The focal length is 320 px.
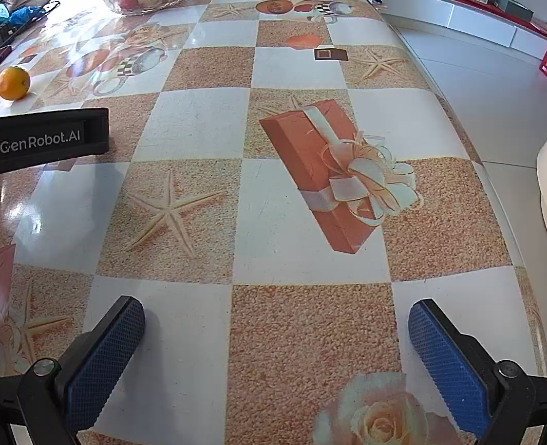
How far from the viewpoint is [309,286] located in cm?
12.1

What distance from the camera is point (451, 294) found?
4.51 inches

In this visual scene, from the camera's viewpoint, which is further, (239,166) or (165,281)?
(239,166)

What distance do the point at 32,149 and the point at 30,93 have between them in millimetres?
199

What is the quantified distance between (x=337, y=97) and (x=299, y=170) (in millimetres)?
67

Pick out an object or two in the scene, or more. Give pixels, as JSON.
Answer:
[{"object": "orange", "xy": [14, 82]}]

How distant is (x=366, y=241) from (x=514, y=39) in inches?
95.36

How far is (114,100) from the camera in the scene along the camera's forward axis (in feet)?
0.629

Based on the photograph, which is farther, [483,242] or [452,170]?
[452,170]

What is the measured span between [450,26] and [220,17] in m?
1.929

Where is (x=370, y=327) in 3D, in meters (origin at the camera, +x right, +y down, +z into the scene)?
(0.036, 0.040, 0.111)

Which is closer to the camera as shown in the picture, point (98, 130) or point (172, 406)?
point (172, 406)

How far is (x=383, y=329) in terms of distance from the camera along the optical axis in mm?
110

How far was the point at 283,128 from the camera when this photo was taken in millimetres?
171

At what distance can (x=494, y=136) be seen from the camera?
1.013m

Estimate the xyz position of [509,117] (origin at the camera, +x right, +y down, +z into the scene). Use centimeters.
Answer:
(107.8, -46.5, 109.5)

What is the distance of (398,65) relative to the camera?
20.5cm

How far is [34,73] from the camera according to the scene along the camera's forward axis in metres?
0.232
